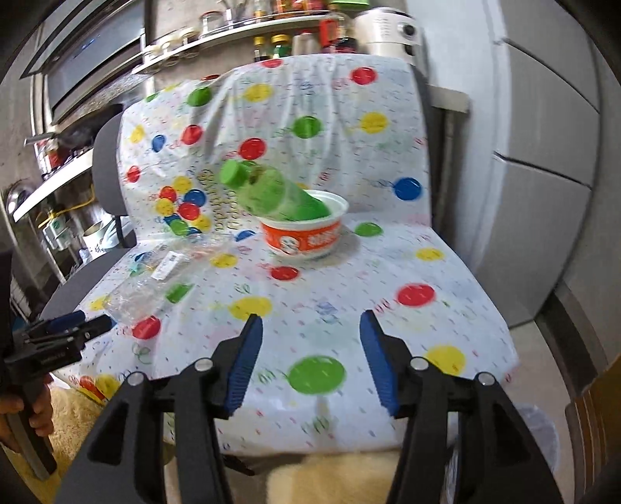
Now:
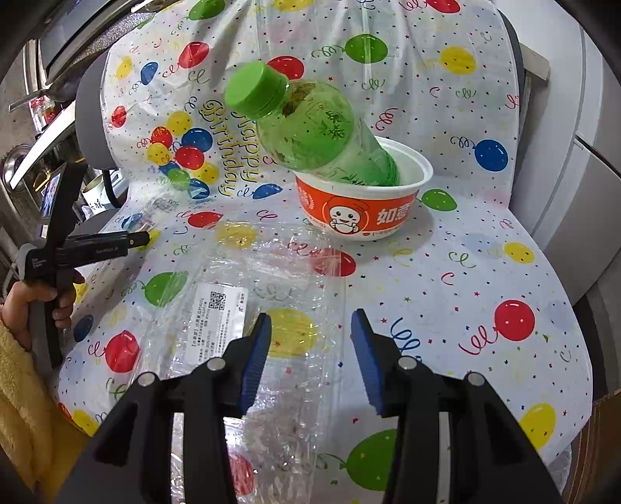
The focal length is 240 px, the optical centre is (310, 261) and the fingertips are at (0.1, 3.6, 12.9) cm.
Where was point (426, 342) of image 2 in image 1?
[342, 310]
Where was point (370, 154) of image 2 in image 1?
[300, 202]
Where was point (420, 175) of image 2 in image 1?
[339, 211]
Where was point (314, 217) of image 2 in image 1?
[273, 246]
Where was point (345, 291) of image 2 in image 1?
[291, 287]
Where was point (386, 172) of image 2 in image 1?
[313, 212]
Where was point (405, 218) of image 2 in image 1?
[333, 242]
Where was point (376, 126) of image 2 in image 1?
[317, 183]
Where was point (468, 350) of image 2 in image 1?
[374, 314]
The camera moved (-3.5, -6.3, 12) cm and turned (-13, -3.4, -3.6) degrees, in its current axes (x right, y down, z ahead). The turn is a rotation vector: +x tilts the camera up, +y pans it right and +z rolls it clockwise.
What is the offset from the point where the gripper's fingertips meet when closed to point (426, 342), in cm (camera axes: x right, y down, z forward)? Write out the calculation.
In image 1: (342, 310)
Lens distortion: too large to triangulate
Depth ≈ 15.3 cm
Right of the camera ≈ 8.5 cm
Down from the camera ≈ 5.9 cm
From the fingertips = (right, down, depth) - fingertips = (8.5, 5.9, 15.3) - (0.1, 3.6, 12.9) = (8.4, 2.3, 2.4) cm
Would closing now pinch that exact spot? no
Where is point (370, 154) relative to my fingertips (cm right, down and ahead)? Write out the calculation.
In image 1: (300, 202)
Lens distortion: too large to triangulate
Depth ≈ 16.5 cm
Right of the camera ≈ 4.6 cm
Down from the camera ≈ -8.2 cm
From the fingertips = (right, down, depth) - fingertips = (4.6, -8.2, 16.5) - (0.1, 3.6, 12.9) = (4.5, -11.8, 3.6) cm
Would closing now pinch that exact spot? no
